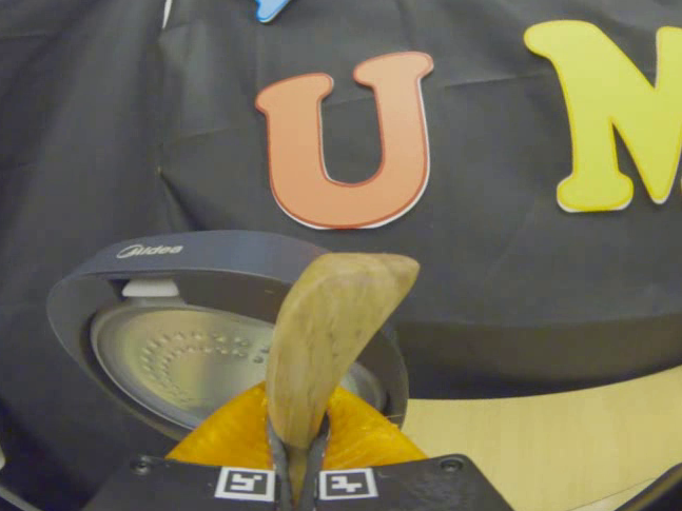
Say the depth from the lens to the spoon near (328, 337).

around 9.4 cm

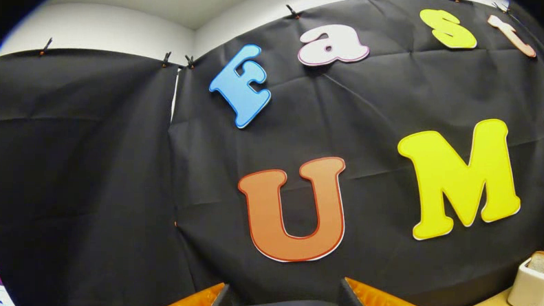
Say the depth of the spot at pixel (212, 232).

around 59.5 cm

